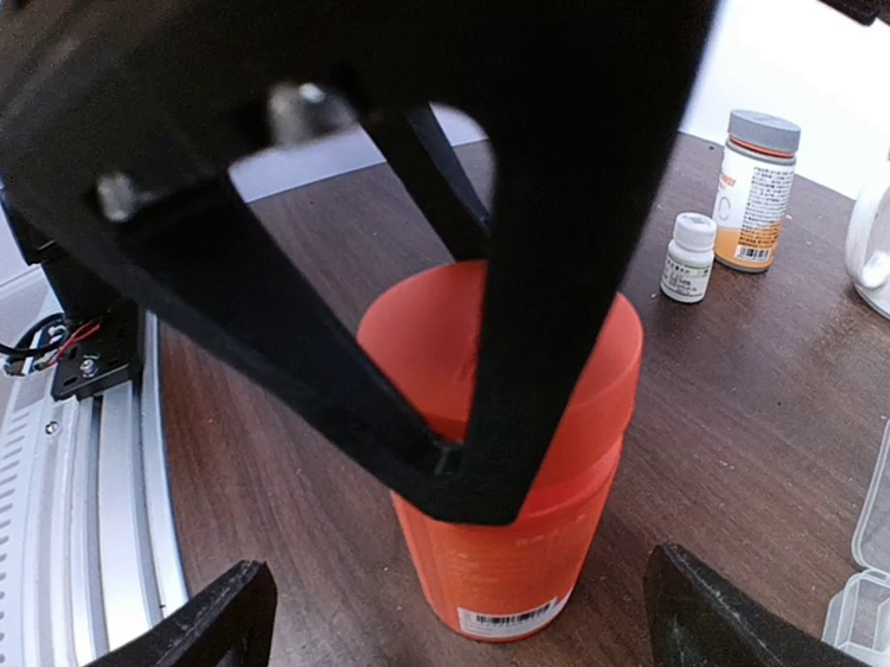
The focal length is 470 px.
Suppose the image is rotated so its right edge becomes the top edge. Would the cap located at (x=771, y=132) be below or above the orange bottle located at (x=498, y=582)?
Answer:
Above.
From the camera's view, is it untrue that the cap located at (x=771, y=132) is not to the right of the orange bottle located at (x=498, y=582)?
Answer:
Yes.
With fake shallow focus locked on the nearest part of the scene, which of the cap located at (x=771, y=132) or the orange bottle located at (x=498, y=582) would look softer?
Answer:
The cap.
